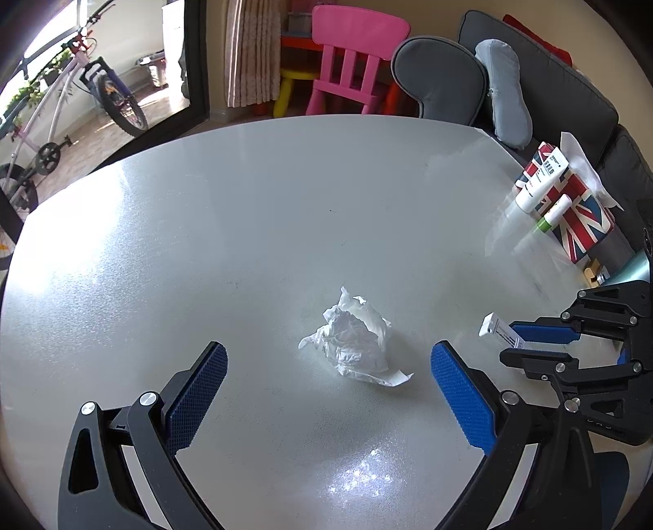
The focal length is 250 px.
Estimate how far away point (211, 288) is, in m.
0.15
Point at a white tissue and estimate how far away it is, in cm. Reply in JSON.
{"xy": [352, 339], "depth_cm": 12.3}
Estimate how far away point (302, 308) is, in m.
0.16
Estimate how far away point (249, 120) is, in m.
1.05
